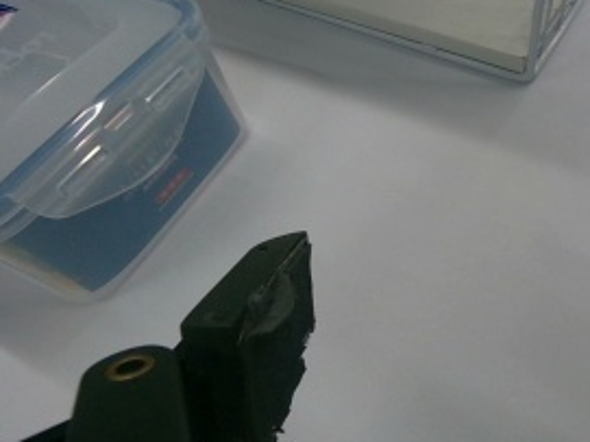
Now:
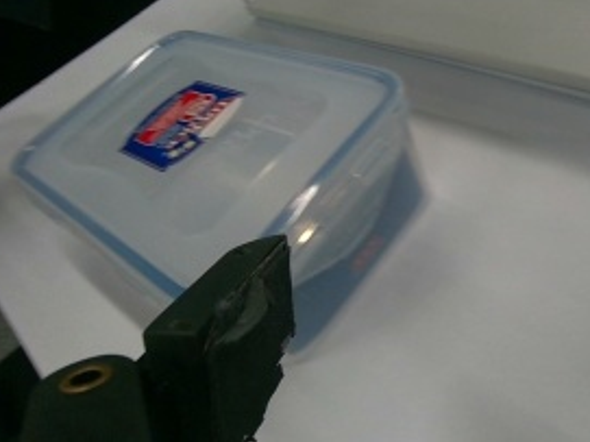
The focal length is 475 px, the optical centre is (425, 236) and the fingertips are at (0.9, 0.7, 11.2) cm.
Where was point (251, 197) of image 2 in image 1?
[20, 117]
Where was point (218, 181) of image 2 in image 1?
out of view
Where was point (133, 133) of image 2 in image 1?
out of view
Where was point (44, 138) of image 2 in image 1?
out of view
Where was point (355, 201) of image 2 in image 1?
[148, 127]
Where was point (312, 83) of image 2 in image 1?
[99, 3]
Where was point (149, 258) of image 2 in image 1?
out of view
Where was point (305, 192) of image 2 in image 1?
[85, 113]
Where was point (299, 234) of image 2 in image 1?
[81, 156]
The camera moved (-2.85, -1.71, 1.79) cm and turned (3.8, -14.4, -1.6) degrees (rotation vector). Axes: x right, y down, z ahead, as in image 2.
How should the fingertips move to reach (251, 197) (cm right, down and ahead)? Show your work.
In image 1: (20, 117)
Lens distortion: small
Corrected for the turn = (20, 117) rotated by (-3.8, 14.4, 1.6) degrees = (199, 158)
Disparity in x = 199 - 251 = -52 px
Pixels from centre = 199 - 425 = -226 px
Depth = (focal length × move right - pixels from centre × move ahead) / disparity = (475 × (-2.85) - (-226) × 1.79) / (-52) = (-1353.75 - (-404.54)) / (-52) = -949.21 / (-52) = 18.3 cm
Right of the camera = (x - centre x) × depth / focal length = (251 - 425) × 18.3 / 475 = -6.7 cm
Down from the camera = (y - centre y) × depth / focal length = (197 - 236) × 18.3 / 475 = -1.5 cm
From the fingertips = (right, down, depth) - fingertips = (-6.7, -1.5, 18.3) - (0.9, 0.7, 11.2) = (-7.6, -2.2, 7.1) cm
Between the fingers? no
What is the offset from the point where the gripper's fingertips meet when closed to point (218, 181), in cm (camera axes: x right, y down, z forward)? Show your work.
In image 1: out of view, so can't triangulate
Depth by eye ≈ 18.2 cm
Right of the camera = (x - centre x) × depth / focal length = (218 - 425) × 18.2 / 475 = -7.9 cm
Down from the camera = (y - centre y) × depth / focal length = (181 - 236) × 18.2 / 475 = -2.1 cm
From the fingertips = (right, down, depth) - fingertips = (-7.9, -2.1, 18.2) - (0.9, 0.7, 11.2) = (-8.8, -2.8, 7.0) cm
Between the fingers? no
